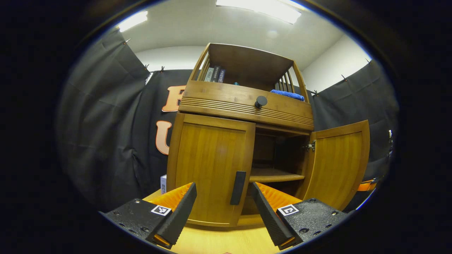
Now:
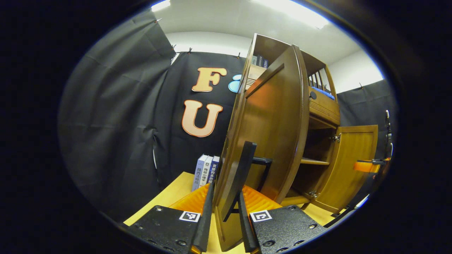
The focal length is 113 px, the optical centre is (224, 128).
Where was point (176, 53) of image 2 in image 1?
[150, 72]
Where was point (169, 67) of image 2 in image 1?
[143, 89]
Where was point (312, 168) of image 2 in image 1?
[288, 181]
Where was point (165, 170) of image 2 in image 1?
[148, 186]
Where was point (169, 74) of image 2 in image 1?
[143, 95]
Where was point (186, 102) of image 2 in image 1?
[158, 123]
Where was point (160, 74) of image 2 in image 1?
[134, 96]
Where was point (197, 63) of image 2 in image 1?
[168, 82]
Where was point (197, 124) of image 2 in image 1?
[169, 143]
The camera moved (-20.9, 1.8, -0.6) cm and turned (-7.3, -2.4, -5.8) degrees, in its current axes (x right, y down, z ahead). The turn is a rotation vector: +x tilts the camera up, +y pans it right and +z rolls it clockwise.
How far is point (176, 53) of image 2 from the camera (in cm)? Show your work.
Same point in image 1: (150, 72)
Lens distortion: too large to triangulate
Depth ≈ 91.1 cm
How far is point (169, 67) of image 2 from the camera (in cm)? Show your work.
Same point in image 1: (143, 89)
Lens distortion: too large to triangulate
Depth ≈ 85.1 cm
